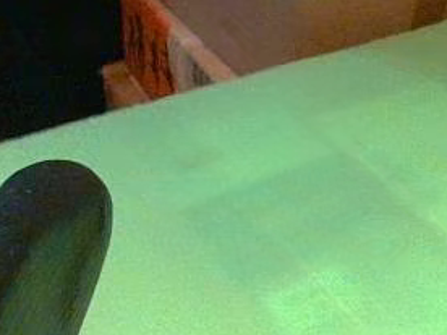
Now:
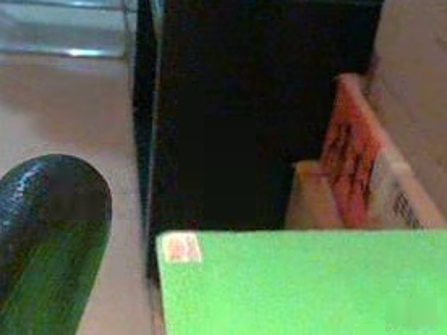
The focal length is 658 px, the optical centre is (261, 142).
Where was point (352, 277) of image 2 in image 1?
[138, 139]
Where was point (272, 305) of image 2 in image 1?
hidden
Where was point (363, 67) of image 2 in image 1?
out of view
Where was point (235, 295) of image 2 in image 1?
hidden
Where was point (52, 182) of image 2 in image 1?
on the gripper
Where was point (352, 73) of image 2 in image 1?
out of view
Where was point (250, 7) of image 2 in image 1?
out of view
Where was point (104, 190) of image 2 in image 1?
on the gripper
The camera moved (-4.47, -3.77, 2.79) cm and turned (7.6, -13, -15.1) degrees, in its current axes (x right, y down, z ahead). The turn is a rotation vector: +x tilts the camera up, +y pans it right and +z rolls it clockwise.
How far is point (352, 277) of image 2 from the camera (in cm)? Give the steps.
Match in image 1: (138, 139)
Lens distortion: small
Corrected for the turn = (138, 139) rotated by (-7.6, 13, 15.1) degrees = (280, 213)
Parallax in x = 280 - 352 = -72 px
Pixels from centre = 280 - 261 = 19 px
Depth = (focal length * move right - pixels from centre * move ahead) / parallax = (658 * (-4.47) - 19 * 2.79) / (-72) = (-2941.26 - 53.01) / (-72) = -2994.27 / (-72) = 41.6 cm
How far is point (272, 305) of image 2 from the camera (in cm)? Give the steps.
Match in image 1: hidden, so can't triangulate
Depth ≈ 38.3 cm
